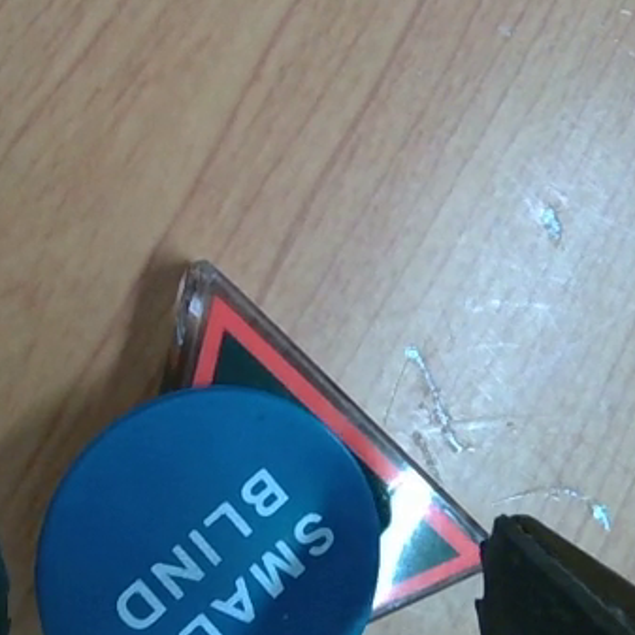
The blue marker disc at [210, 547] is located 0.006 m from the end effector's fingertips.
